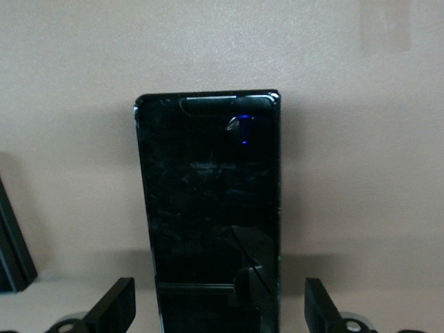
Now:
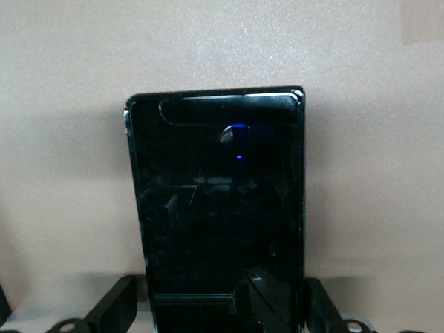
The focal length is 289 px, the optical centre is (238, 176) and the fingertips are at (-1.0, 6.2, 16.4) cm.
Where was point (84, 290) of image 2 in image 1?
[98, 259]
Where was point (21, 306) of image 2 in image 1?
[46, 270]
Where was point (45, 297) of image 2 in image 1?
[66, 263]
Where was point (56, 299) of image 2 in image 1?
[75, 266]
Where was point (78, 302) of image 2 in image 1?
[93, 269]
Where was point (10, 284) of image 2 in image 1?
[36, 249]
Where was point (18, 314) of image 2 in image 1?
[42, 277]
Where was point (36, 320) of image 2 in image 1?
[58, 282]
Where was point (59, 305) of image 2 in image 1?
[77, 272]
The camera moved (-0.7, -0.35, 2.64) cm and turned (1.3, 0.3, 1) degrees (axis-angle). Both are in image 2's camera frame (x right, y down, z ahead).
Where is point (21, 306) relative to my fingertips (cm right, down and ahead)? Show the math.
In image 1: (46, 270)
Lens distortion: small
Without the rotation = (46, 270) rotated by (-1.3, -0.3, -1) degrees = (44, 281)
Parallax in y = 281 - 306 = -25 px
Pixels from centre = 281 - 176 = 105 px
Depth = (focal length * move down - pixels from centre * move ahead) / parallax = (289 * (-0.35) - 105 * 2.64) / (-25) = (-101.15 - 277.2) / (-25) = -378.35 / (-25) = 15.1 cm
Right of the camera = (x - centre x) * depth / focal length = (21 - 238) * 15.1 / 289 = -11.3 cm
Down from the camera = (y - centre y) * depth / focal length = (306 - 176) * 15.1 / 289 = 6.8 cm
From the fingertips = (right, down, depth) - fingertips = (-11.3, 6.8, 15.1) - (-1.0, 6.2, 16.4) = (-10.3, 0.6, -1.3) cm
Between the fingers? no
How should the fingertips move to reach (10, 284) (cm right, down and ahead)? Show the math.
In image 1: (36, 249)
Lens distortion: small
Without the rotation = (36, 249) rotated by (-1.3, -0.3, -1) degrees = (34, 260)
Parallax in x = 34 - 10 = 24 px
Pixels from centre = 34 - 238 = -204 px
Depth = (focal length * move right - pixels from centre * move ahead) / parallax = (289 * (-0.7) - (-204) * 2.64) / 24 = (-202.3 - (-538.56)) / 24 = 336.26 / 24 = 14.0 cm
Right of the camera ≈ -11.2 cm
Down from the camera ≈ 5.3 cm
From the fingertips = (right, down, depth) - fingertips = (-11.2, 5.3, 14.0) - (-1.0, 6.2, 16.4) = (-10.2, -0.9, -2.4) cm
Between the fingers? no
